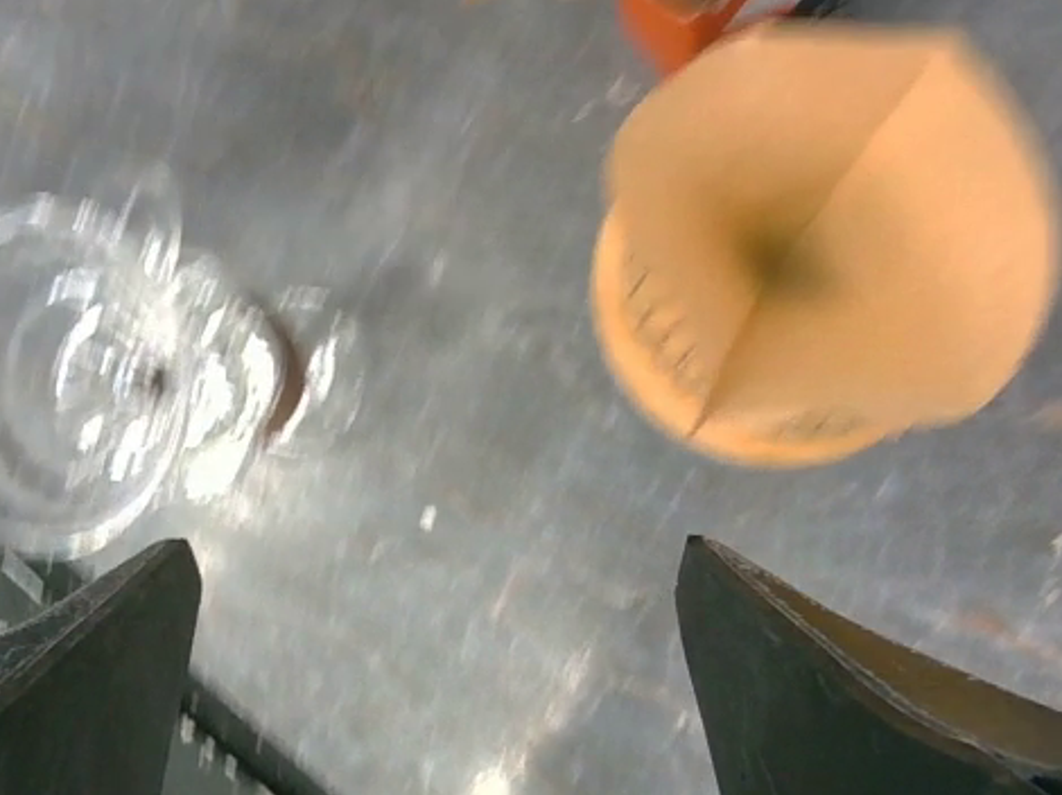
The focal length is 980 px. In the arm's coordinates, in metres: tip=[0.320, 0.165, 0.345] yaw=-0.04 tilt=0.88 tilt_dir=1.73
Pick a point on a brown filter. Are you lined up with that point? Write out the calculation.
Brown filter: at (828, 265)
Spot straight below the gripper: (598, 468)
Offset right in the image ≈ 0.082 m
Offset up in the image ≈ 0.070 m
Image right, in the arm's axes = (cos(yaw), sin(yaw)) = (cos(-0.04), sin(-0.04)) = (0.999, -0.040)
Image up, in the arm's axes = (-sin(yaw), cos(yaw)) = (0.040, 0.999)
Move = offset right × image right + offset up × image up = 0.082 × (0.999, -0.040) + 0.070 × (0.040, 0.999) = (0.085, 0.067) m
Goal = tip + move = (0.320, 0.165) + (0.085, 0.067) = (0.405, 0.232) m
Distance to move = √(0.085² + 0.067²) = 0.108 m
Lined up (within 0.02 m)? 0.108 ≥ 0.02, so no
